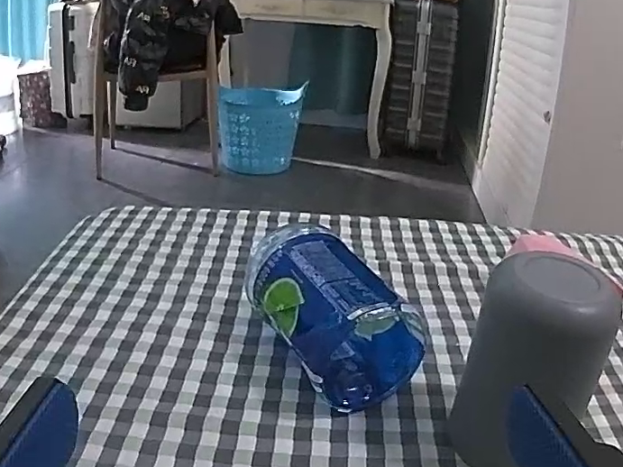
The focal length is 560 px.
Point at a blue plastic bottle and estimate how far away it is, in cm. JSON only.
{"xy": [353, 335], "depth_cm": 27.3}
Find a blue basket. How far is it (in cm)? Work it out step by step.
Location: (258, 123)
Opposite edges: (219, 129), (297, 129)
Size in the image = 297 - 219 = 78 px
Real size ≈ 30.9 cm
Distance from the camera = focal length × real size / size in the image = 560 × 30.9 / 78 = 221.8 cm
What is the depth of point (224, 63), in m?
2.454
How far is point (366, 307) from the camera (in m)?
0.279
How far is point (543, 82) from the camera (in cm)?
130.6
